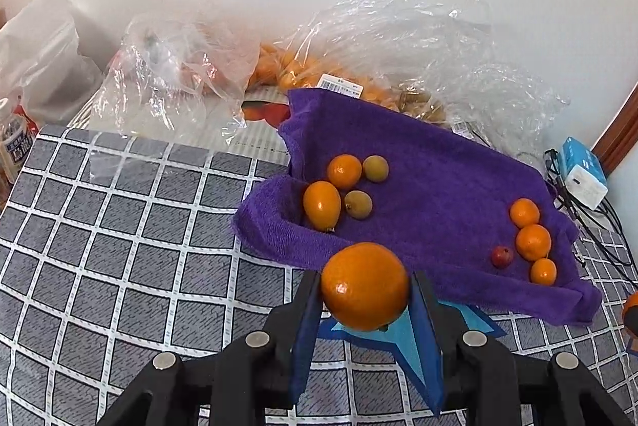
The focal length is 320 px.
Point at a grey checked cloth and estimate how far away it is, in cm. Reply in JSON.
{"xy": [101, 274], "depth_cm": 16.5}
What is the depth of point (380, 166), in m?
0.309
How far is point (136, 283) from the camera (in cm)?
17.6
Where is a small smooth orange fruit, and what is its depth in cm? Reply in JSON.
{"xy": [365, 283], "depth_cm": 10.3}
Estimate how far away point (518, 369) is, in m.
0.066
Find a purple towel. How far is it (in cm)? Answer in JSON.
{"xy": [445, 200], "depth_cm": 33.9}
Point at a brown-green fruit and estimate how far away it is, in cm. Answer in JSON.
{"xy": [357, 200], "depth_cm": 27.0}
